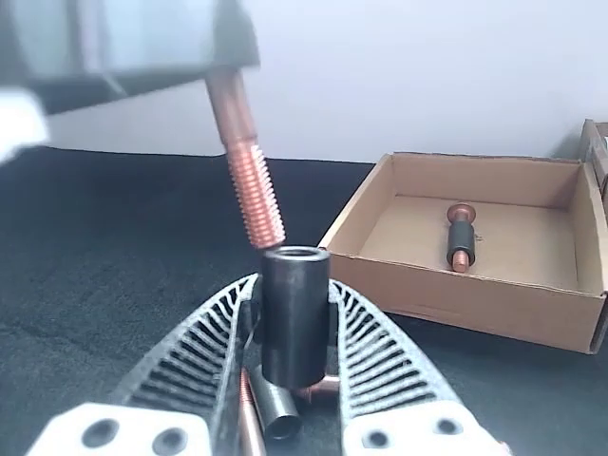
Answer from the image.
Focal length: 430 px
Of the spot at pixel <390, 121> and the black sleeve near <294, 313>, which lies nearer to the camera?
The black sleeve near <294, 313>.
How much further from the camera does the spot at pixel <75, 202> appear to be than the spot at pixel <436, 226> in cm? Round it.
19 centimeters.
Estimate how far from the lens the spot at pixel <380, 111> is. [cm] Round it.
46 centimeters.
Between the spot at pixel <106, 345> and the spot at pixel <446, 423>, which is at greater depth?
The spot at pixel <106, 345>.
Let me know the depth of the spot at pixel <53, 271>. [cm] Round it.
40 centimeters.
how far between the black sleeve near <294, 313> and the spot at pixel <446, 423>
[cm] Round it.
5 centimeters.
